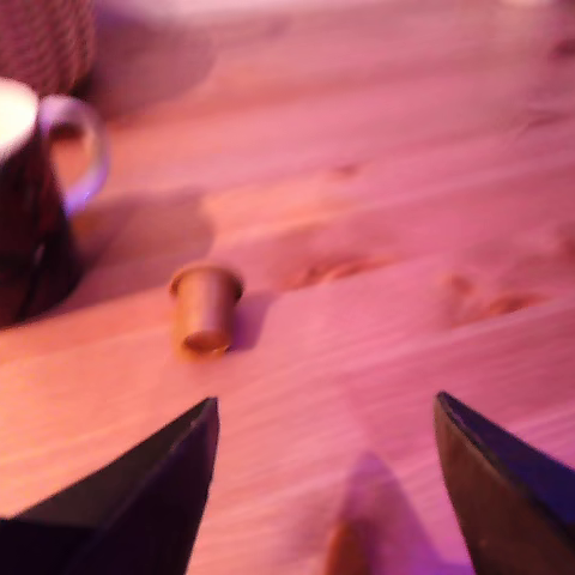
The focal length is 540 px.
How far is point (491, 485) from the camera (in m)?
0.097
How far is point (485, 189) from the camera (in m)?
0.299
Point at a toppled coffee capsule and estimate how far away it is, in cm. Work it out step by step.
Position in the image: (206, 290)
Opposite edges: (176, 310), (234, 310)
Size in pixels = 234 - 176 = 58 px
Physical size: about 2.3 cm
Distance from the camera = focal length * physical size / size in pixels = 540 * 2.3 / 58 = 21.4 cm
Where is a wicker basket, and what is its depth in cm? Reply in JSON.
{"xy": [38, 42], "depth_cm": 32.2}
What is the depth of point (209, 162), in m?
0.326
